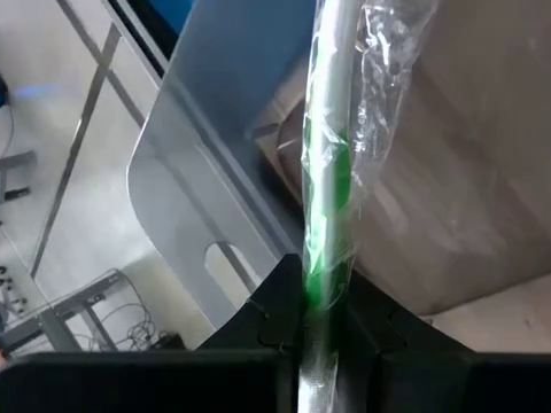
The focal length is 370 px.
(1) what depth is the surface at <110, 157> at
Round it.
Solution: 2.2 metres
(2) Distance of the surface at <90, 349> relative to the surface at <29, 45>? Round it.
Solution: 2.1 metres
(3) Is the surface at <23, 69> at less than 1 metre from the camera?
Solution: No
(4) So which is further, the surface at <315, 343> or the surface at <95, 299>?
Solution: The surface at <95, 299>
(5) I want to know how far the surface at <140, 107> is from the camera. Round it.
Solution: 1.8 metres
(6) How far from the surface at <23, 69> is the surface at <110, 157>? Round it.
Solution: 1.0 metres
